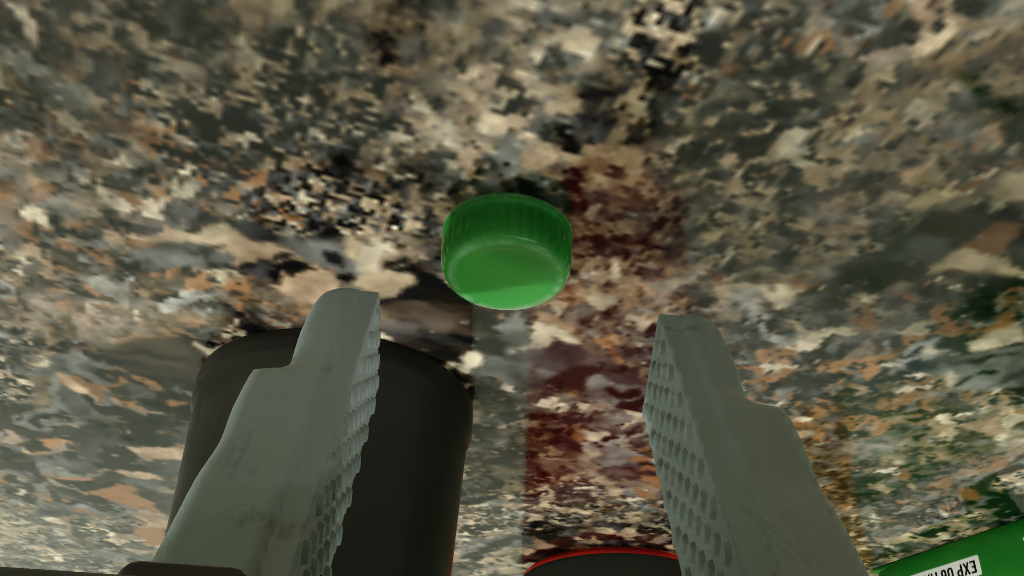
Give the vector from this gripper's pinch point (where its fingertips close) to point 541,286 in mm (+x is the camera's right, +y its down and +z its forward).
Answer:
(6, -12, 28)

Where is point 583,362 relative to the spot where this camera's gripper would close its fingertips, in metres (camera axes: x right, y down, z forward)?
(0.018, 0.008, 0.072)

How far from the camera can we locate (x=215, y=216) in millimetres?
194

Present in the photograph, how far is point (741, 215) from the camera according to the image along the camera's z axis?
0.187 metres

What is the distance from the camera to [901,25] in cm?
14.9

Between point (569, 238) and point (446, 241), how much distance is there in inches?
0.99

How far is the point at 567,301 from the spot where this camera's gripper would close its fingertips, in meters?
0.053

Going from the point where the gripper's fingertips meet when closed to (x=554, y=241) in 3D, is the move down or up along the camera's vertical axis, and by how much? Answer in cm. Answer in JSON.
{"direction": "up", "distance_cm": 2.0}

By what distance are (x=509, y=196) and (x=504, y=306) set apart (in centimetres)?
2.6

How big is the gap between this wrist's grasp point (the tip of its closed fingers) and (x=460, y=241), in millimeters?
30

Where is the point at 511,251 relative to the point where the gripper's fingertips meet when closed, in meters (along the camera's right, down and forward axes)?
(-0.001, -0.018, 0.019)

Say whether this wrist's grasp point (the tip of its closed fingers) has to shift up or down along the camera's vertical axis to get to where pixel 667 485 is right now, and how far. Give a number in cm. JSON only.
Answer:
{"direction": "down", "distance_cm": 1.9}

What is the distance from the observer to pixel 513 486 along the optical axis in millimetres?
299

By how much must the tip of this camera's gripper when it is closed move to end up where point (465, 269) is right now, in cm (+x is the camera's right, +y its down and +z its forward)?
(-1.0, -1.5, 2.4)

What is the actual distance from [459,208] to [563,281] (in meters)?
0.026

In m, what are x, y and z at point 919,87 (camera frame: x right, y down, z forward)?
(0.069, -0.034, 0.159)

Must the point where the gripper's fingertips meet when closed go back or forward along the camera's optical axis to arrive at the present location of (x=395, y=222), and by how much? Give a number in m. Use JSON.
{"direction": "forward", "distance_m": 0.030}

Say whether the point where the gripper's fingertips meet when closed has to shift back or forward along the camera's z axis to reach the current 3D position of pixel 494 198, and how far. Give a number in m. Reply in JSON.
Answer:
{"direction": "forward", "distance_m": 0.020}

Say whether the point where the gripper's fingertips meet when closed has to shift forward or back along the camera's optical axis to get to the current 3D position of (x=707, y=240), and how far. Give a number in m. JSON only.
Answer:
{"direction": "forward", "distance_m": 0.031}

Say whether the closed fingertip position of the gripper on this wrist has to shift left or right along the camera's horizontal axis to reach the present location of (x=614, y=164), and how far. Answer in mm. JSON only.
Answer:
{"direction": "right", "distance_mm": 19}
